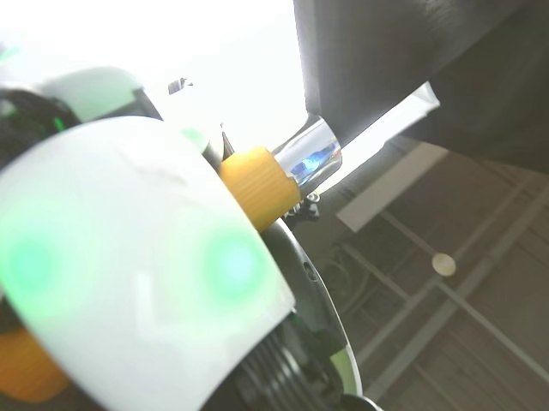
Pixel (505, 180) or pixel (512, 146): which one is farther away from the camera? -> Pixel (505, 180).
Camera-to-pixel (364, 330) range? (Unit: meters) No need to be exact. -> About 2.2 meters.
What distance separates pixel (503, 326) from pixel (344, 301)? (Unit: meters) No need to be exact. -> About 1.3 meters.
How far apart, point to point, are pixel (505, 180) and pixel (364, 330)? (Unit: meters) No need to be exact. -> About 2.0 meters.
